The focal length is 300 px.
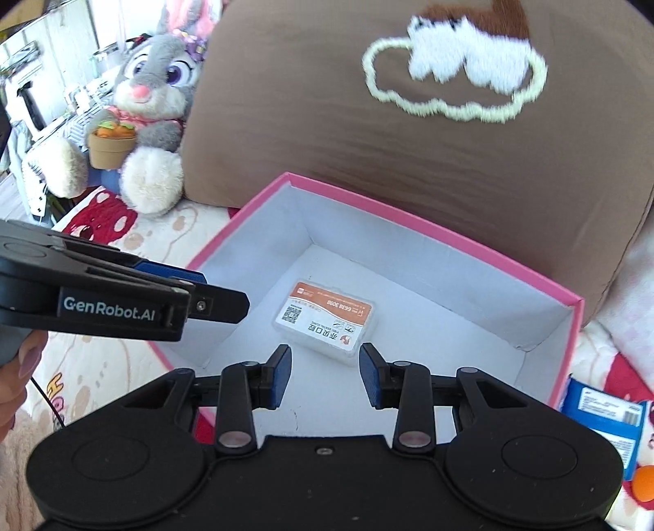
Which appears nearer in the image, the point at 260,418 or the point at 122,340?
the point at 260,418

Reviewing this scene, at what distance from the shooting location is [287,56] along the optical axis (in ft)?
0.867

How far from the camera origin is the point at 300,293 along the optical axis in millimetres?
297

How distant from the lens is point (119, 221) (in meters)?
0.488

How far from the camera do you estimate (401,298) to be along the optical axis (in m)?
0.307

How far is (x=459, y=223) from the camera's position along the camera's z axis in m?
0.233

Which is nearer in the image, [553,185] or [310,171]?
[553,185]

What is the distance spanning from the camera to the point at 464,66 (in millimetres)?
162

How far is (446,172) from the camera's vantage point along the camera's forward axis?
8.50 inches

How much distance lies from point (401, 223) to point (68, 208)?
1.354m

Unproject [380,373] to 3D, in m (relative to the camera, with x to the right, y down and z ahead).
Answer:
(0.020, 0.031, 0.102)

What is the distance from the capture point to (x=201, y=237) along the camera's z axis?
1.397ft

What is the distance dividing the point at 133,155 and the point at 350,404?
483 millimetres

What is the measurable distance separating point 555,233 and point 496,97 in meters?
0.110

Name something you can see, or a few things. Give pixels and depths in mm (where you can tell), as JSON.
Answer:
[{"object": "grey plush rabbit", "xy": [151, 106], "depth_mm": 398}, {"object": "blue-and-white packet", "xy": [605, 421]}]

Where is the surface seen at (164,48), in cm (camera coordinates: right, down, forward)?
(-27.4, -40.6, 35.4)

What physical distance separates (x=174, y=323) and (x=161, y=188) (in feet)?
1.396

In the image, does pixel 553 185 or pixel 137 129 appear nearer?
pixel 553 185
